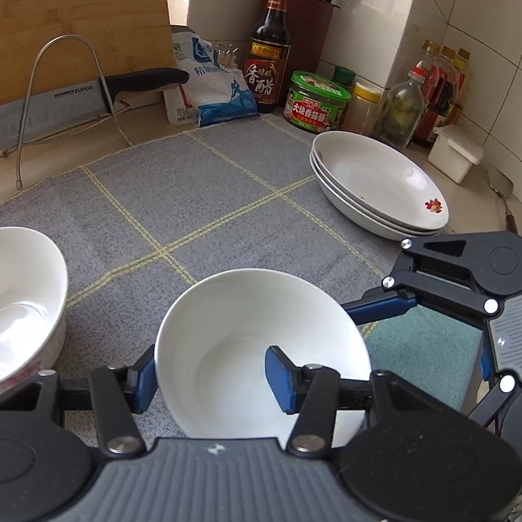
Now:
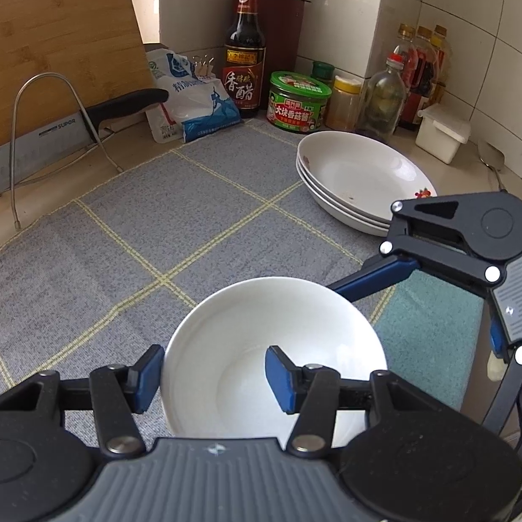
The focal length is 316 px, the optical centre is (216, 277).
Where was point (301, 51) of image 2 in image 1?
[324, 56]
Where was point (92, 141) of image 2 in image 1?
[107, 111]
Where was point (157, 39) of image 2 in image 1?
[184, 23]
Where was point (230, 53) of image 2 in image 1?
[255, 46]
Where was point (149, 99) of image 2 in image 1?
[169, 79]
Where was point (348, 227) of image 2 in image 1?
[356, 225]
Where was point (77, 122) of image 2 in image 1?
[94, 89]
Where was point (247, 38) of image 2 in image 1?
[273, 33]
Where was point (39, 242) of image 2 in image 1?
[38, 203]
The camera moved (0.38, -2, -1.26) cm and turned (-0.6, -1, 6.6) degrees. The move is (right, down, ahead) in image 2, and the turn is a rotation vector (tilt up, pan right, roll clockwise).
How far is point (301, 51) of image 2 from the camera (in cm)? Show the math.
Same point in image 1: (324, 56)
Lens distortion: too large to triangulate
Depth ≈ 48.1 cm
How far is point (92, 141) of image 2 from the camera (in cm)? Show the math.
Same point in image 1: (107, 111)
Lens distortion: too large to triangulate
Depth ≈ 33.4 cm
